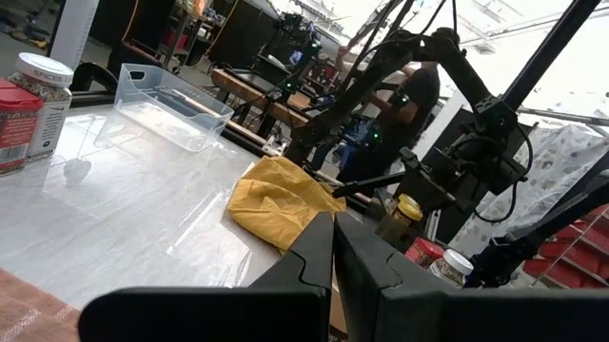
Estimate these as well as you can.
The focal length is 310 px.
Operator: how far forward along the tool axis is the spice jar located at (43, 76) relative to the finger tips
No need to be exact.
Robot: 22 centimeters in the pointing direction.
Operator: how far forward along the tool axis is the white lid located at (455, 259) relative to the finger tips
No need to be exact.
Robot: 30 centimeters in the pointing direction.
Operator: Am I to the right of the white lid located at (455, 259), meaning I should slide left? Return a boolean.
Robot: False
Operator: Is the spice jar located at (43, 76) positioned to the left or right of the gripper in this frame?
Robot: The spice jar located at (43, 76)? left.
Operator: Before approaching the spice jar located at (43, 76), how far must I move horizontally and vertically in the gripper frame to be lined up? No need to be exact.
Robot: To center the spice jar located at (43, 76) on the tool axis, the gripper moves 27 centimeters to the left and 4 centimeters up.
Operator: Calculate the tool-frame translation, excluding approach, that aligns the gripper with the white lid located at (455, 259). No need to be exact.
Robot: The gripper should go 22 centimeters to the right and 23 centimeters down.
